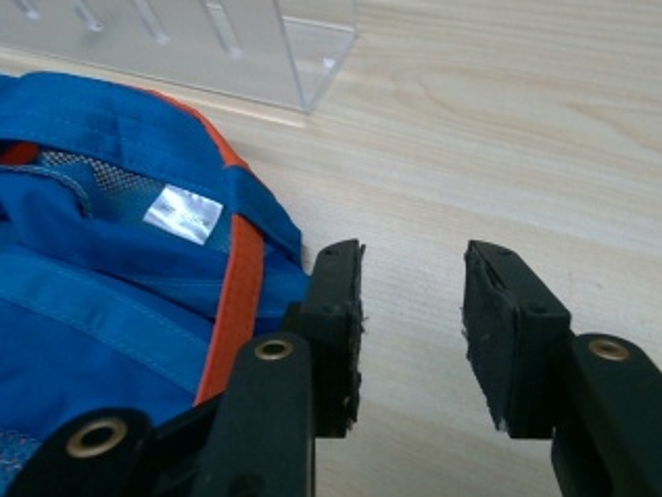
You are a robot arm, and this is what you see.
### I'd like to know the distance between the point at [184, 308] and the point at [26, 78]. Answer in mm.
~116 mm.

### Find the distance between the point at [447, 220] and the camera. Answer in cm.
~17.1 cm.

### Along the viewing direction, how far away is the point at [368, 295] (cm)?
~16.1 cm.

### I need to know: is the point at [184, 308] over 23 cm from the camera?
No.

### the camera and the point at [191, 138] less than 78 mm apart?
No.

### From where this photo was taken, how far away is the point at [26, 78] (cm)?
~18.8 cm.

